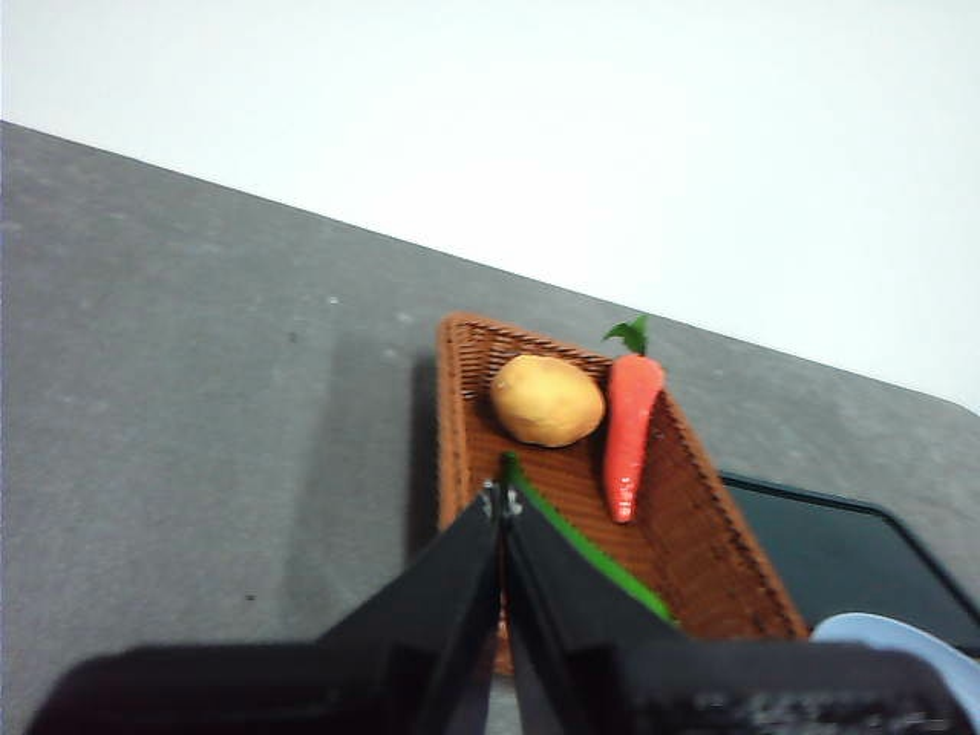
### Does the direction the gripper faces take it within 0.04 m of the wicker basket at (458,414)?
no

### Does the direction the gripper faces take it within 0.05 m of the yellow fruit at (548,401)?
no

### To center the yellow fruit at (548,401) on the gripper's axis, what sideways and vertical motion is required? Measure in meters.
0.031 m right, then 0.109 m down

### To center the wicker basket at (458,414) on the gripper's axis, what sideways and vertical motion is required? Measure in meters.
0.025 m left, then 0.098 m down

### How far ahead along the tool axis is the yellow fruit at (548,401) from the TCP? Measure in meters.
about 0.305 m

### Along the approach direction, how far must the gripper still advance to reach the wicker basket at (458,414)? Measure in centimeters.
about 26.1 cm

